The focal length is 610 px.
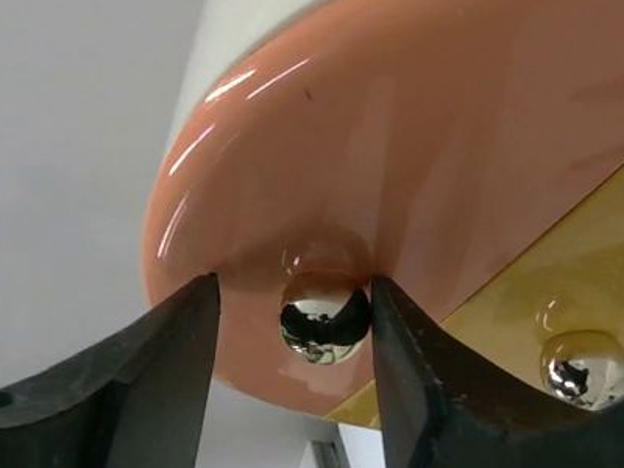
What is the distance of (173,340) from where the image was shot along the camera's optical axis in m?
0.10

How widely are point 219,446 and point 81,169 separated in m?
0.40

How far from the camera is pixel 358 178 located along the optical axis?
0.427 ft

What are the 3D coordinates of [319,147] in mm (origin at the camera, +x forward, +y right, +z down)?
(124, 1, -18)

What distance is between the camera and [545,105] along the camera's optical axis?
11.4cm

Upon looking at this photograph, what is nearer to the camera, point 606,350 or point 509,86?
point 509,86

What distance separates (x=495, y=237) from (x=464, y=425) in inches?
3.41

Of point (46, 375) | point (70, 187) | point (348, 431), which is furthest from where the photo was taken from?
point (348, 431)

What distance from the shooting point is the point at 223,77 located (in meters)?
0.12

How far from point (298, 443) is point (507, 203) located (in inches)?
30.02

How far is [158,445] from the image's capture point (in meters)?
0.10

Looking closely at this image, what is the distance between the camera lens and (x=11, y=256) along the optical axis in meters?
0.67

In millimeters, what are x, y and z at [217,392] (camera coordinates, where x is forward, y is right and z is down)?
(785, -120, 200)

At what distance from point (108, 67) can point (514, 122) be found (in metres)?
0.58

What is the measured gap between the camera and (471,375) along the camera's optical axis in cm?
8.7

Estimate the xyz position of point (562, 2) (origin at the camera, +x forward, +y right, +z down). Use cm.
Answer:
(9.6, 4.0, -3.7)

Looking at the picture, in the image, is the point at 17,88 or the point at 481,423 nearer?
the point at 481,423

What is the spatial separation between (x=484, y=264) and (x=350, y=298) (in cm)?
3.4

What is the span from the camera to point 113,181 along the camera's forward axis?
2.182 ft

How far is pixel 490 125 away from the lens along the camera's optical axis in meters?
0.12

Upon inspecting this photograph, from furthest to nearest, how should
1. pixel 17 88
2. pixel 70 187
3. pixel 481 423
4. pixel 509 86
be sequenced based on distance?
pixel 70 187 > pixel 17 88 > pixel 509 86 > pixel 481 423

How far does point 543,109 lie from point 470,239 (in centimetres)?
3.8

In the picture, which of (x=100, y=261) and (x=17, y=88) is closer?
(x=17, y=88)
